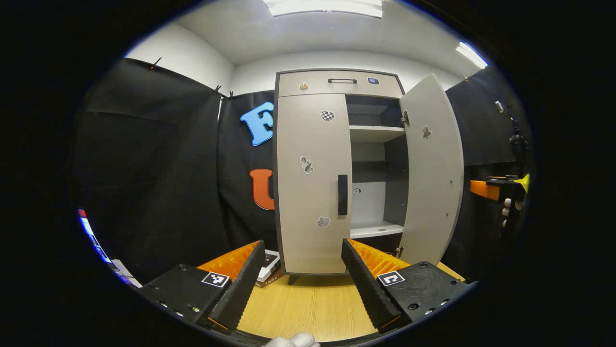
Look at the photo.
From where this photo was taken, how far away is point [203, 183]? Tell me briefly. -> Roughly 86.3cm from the viewpoint.
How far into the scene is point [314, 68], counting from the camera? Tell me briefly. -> Depth: 49.4cm.
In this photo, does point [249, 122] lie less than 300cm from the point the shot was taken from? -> yep
